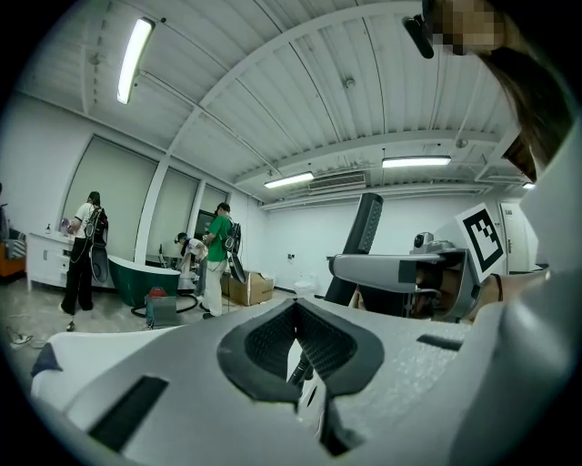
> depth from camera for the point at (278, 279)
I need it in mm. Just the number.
4028
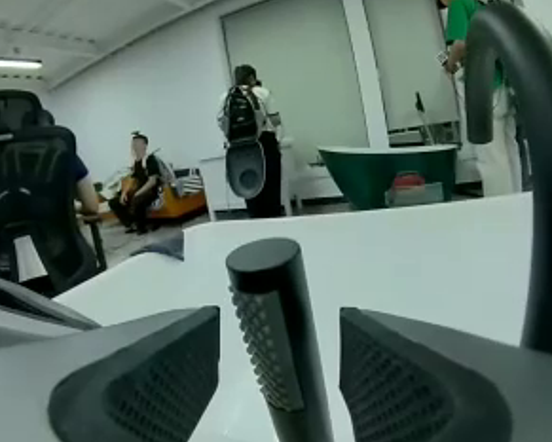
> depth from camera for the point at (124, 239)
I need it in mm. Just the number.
3200
